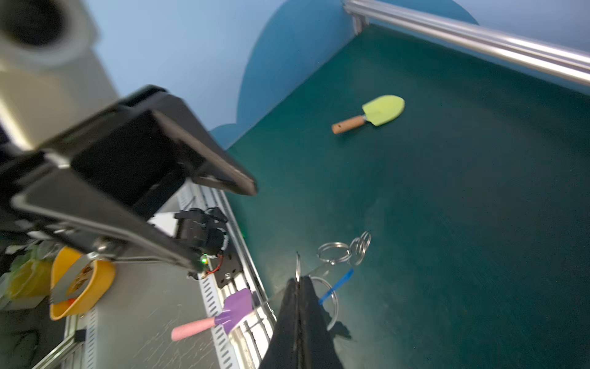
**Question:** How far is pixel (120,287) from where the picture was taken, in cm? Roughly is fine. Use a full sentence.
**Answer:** From where the picture was taken, pixel (120,287) is about 60 cm away.

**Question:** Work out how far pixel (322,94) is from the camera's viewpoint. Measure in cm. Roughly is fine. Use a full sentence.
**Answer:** Pixel (322,94) lies at roughly 66 cm from the camera.

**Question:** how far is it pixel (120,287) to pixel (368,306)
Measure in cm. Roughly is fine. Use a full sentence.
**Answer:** The segment joining pixel (120,287) and pixel (368,306) has a length of 69 cm.

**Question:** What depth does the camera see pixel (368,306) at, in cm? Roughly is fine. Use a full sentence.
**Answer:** The picture puts pixel (368,306) at a depth of 37 cm.

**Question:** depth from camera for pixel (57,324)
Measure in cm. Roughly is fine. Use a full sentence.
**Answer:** From the lens, pixel (57,324) is about 66 cm away.

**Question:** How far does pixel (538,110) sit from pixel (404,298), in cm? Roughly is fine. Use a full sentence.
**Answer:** The distance from pixel (404,298) to pixel (538,110) is 43 cm.

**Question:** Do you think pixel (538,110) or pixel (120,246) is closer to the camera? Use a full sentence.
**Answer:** Weighing pixel (538,110) against pixel (120,246) for camera distance, the nearer is pixel (120,246).

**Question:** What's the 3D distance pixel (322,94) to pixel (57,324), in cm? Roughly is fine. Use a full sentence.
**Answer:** Taking depth into account, pixel (322,94) and pixel (57,324) are 109 cm apart.

